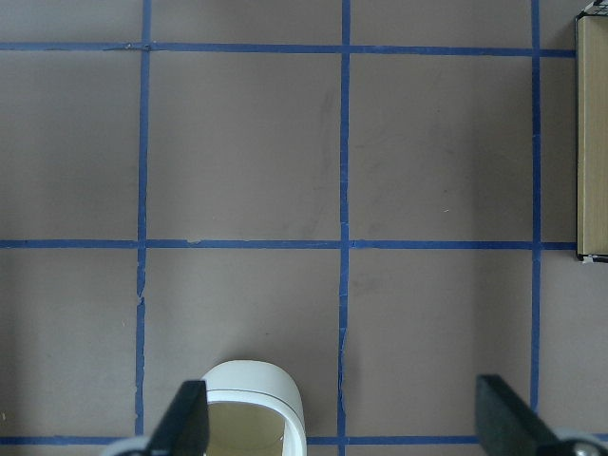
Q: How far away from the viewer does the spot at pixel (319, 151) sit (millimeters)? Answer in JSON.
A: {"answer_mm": 532}
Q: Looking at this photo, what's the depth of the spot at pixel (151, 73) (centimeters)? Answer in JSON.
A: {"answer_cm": 52.5}
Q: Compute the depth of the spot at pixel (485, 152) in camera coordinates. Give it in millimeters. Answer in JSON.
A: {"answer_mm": 537}
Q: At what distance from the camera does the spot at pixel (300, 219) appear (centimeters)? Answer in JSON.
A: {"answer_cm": 53.3}
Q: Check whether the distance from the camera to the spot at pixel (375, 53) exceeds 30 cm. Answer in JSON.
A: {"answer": true}
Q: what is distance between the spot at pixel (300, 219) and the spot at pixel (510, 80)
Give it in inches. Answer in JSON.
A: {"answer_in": 12.2}
